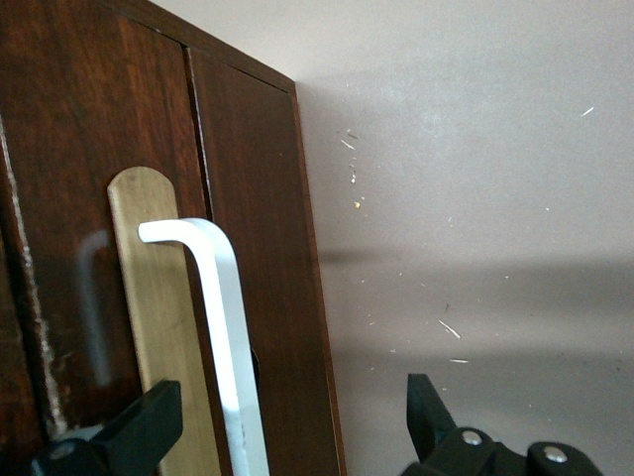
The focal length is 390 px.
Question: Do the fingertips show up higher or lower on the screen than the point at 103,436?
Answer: higher

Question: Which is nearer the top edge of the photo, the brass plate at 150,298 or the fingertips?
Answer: the brass plate at 150,298

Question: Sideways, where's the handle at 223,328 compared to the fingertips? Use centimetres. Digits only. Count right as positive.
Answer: -2.2

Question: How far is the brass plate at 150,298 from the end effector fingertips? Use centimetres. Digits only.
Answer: 7.1

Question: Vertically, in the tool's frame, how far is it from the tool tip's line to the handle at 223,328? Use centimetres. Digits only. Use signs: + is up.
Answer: +3.6

